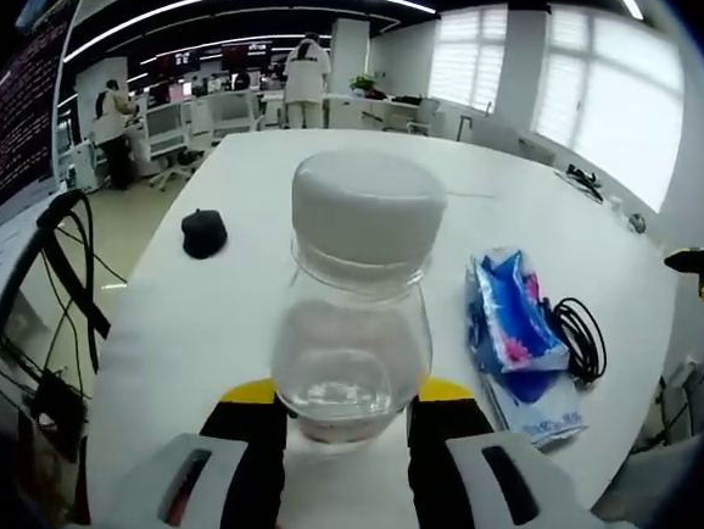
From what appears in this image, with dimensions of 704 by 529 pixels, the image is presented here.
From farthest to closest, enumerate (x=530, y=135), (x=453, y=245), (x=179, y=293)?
(x=530, y=135) > (x=453, y=245) > (x=179, y=293)

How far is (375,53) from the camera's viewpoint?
4.77 m

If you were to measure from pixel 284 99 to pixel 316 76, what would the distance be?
42.4 cm

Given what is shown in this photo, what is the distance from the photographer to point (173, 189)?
2087mm

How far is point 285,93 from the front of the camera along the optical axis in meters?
2.22

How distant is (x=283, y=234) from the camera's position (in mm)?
336

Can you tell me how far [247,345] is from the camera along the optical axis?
0.672ft

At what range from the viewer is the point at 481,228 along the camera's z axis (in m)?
0.41

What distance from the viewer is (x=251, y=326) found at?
221 mm

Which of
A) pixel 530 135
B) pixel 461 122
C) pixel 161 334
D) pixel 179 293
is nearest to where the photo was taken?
pixel 161 334

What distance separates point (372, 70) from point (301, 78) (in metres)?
4.38

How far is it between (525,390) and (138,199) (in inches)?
119.96

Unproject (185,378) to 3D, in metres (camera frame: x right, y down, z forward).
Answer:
(-0.140, 0.096, 0.169)

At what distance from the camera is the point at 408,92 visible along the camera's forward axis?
4453mm

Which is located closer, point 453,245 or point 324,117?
point 453,245

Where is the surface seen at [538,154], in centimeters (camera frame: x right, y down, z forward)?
(186.8, -109.3, 188.5)

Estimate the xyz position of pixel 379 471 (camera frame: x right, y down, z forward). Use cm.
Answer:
(2.0, 14.4, 13.6)

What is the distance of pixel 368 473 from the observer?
0.14m

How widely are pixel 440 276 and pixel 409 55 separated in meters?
5.96

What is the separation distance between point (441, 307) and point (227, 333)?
217 millimetres

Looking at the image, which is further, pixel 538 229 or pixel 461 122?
pixel 461 122

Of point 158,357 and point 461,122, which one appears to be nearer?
point 158,357

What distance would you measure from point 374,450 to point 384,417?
0.11m
